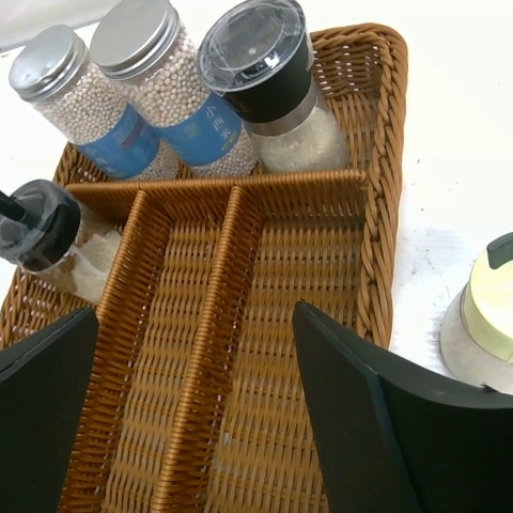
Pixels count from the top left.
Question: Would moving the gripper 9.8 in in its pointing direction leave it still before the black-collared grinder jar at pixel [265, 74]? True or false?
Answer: False

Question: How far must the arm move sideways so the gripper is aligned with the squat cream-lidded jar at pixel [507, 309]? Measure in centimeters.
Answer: Probably 11.5 cm right.

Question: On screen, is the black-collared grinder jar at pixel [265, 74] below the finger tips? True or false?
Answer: False.

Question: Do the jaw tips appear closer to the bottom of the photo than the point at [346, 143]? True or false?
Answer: True.

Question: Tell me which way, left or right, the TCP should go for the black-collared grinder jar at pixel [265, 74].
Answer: Easy: right.

